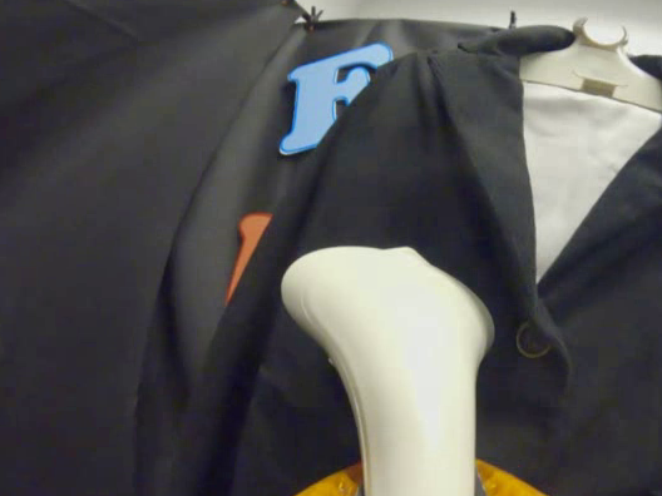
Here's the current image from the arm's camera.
Operator: Depth comparison between the steamer near (406,410) and point (310,53): which is farther?
Robot: point (310,53)
Operator: What is the depth value of point (542,254)? Measure in millimetres.
Robot: 220 millimeters
Operator: What depth would a depth sensor at the camera report for point (559,97)? Measure in millimetres.
Robot: 270 millimeters
Operator: From this vantage point, how far off is point (636,115)? Measure in millimetres.
Robot: 239 millimeters
Operator: What depth does the camera see point (280,222) at? Measure in millimetres.
Robot: 325 millimeters
Operator: How far off is point (267,328) from whoever took this picture? Measure in millimetres.
Robot: 286 millimeters
Operator: Distance of point (628,201) from the lens? Measure in millimetres.
Robot: 205 millimeters
